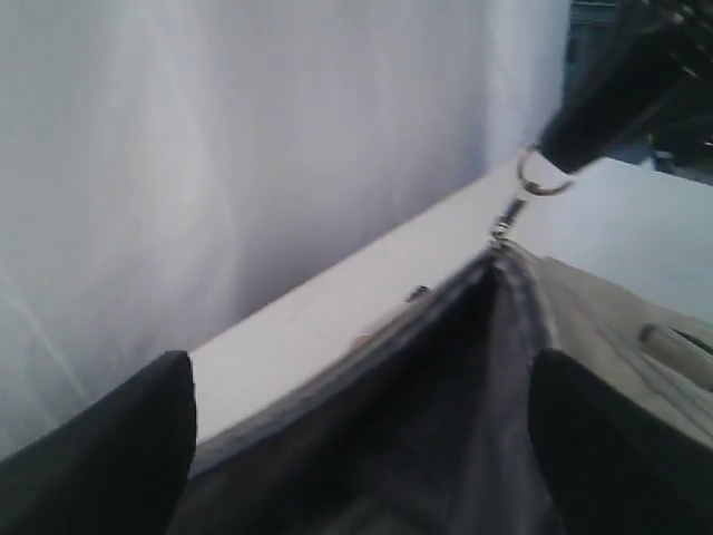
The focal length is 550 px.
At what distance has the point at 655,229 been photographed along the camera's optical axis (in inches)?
25.93

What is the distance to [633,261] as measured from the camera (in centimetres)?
61.6

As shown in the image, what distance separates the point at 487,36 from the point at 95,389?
674mm

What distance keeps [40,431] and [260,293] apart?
0.28m

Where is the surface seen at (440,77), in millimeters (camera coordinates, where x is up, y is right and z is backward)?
(226, 117, -753)

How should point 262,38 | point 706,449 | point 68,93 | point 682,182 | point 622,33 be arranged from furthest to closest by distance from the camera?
point 682,182, point 262,38, point 68,93, point 622,33, point 706,449

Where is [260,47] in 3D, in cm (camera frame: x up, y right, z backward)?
(20.1, -9.8, -56.8)

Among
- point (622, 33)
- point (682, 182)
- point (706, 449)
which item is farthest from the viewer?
point (682, 182)

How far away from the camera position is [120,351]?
607mm

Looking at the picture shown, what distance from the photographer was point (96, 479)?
0.254 ft

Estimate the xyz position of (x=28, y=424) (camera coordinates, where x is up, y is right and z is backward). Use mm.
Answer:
(-187, -337, -571)

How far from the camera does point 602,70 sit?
0.25m

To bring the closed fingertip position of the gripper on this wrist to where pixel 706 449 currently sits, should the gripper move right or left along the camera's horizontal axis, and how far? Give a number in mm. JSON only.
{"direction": "right", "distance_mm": 49}

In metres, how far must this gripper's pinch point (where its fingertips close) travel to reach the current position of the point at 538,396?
0.04

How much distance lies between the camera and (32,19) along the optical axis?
0.44 m

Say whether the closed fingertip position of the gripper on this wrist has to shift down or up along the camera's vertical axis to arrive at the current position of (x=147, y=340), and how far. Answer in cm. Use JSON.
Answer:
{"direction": "down", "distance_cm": 7.8}

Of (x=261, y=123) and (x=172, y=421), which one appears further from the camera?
(x=261, y=123)

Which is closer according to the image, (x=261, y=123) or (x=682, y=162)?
(x=261, y=123)

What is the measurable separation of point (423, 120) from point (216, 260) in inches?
13.59

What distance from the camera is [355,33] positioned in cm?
63.5

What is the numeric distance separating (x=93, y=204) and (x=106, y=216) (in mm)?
18

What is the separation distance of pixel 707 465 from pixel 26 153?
527 mm

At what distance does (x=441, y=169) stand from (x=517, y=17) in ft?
0.78

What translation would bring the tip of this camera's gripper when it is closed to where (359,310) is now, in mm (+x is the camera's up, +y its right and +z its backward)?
(-45, 3, -504)

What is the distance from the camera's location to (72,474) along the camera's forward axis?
7.2 centimetres

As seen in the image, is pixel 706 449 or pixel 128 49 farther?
pixel 128 49

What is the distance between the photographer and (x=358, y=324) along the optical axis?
0.60 m
